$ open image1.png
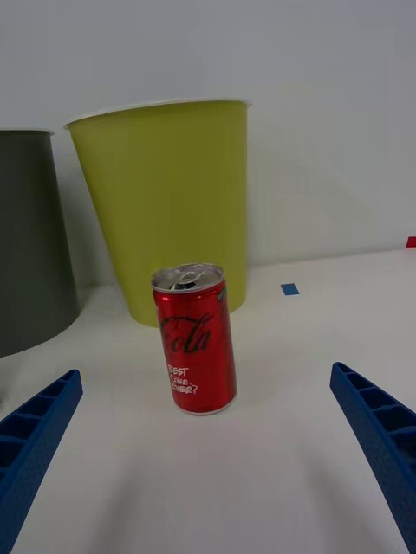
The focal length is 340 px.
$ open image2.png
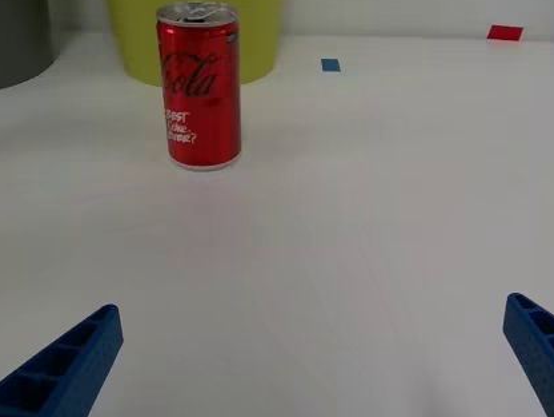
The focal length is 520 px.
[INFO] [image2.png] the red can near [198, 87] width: 5 cm
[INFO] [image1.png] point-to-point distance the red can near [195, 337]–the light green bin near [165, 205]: 16 cm
